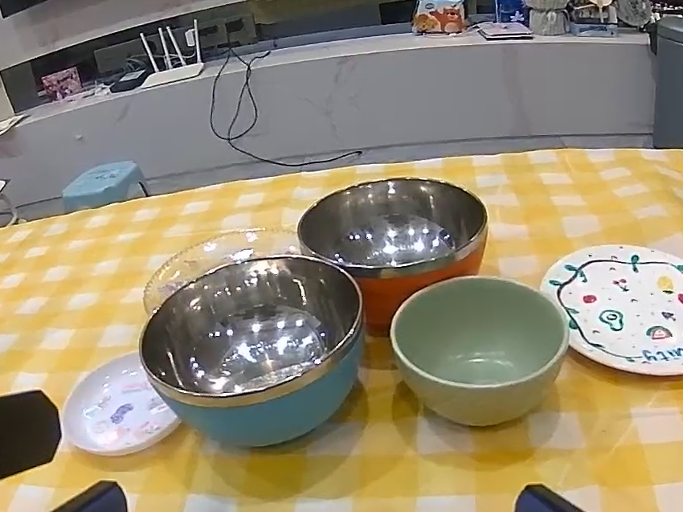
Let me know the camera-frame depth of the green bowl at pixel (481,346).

approximately 36.2 cm

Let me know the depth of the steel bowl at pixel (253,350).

approximately 35.2 cm

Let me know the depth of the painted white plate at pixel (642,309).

approximately 38.0 cm

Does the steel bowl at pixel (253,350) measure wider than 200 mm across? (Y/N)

N

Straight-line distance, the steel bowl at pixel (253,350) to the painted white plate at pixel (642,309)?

approximately 26.6 cm

